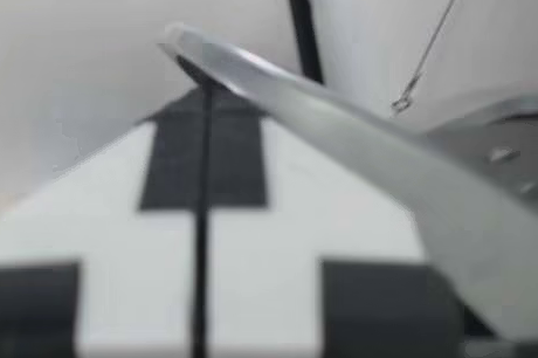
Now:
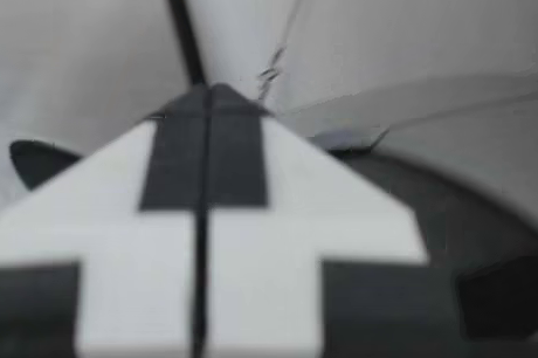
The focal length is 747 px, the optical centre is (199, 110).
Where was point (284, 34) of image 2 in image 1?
[420, 62]
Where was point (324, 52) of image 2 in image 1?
[463, 77]
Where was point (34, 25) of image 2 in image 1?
[167, 57]
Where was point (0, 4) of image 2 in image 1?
[137, 36]
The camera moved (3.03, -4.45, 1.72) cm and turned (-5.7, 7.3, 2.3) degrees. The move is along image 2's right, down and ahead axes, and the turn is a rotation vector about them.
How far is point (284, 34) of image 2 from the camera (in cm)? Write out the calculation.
Match in image 1: (420, 62)
Lens distortion: small
Corrected for the turn = (420, 62) rotated by (5.7, -7.3, -2.3) degrees = (318, -18)
Shift in y = -18 - 34 = -52 px
Pixels from centre = -18 - 110 = -128 px
Depth = (focal length * move down - pixels from centre * move ahead) / shift = (747 * (-4.45) - (-128) * 1.72) / (-52) = (-3324.15 - (-220.16)) / (-52) = -3103.99 / (-52) = 59.7 cm
